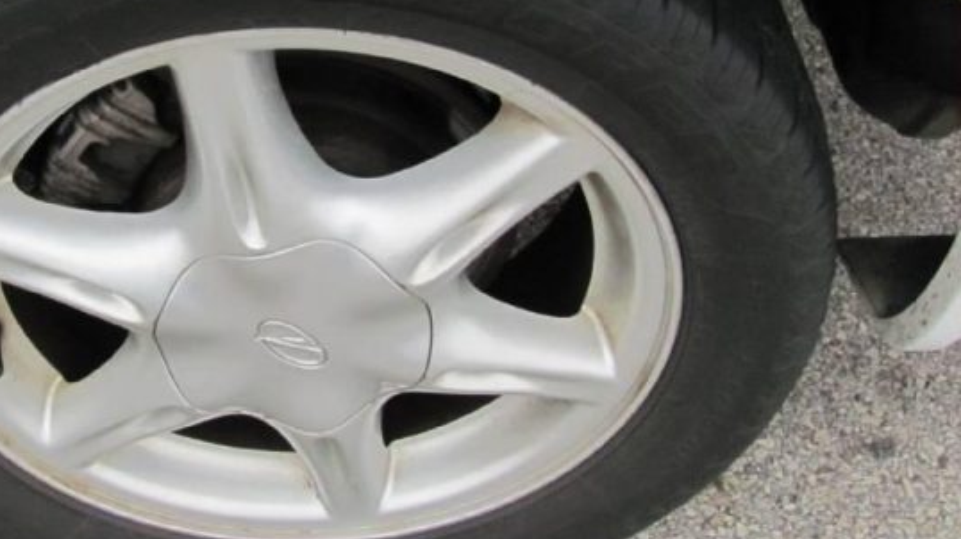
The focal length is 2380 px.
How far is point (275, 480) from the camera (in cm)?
154.3
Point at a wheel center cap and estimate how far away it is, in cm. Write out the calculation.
Pixel: (292, 334)
Edge pixels: (156, 331), (427, 338)
Apparent span = sqrt((427 - 156)**2 + (338 - 331)**2) = 271 px
Real span ~ 16.3 cm
Depth = focal length * real span / apparent span = 2380 * 16.3 / 271 = 143.2 cm
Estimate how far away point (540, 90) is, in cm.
130.6
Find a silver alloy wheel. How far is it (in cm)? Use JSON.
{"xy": [293, 307], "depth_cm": 140.9}
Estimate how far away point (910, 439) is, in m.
1.686
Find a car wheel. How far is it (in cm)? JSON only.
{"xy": [293, 195], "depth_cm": 137.2}
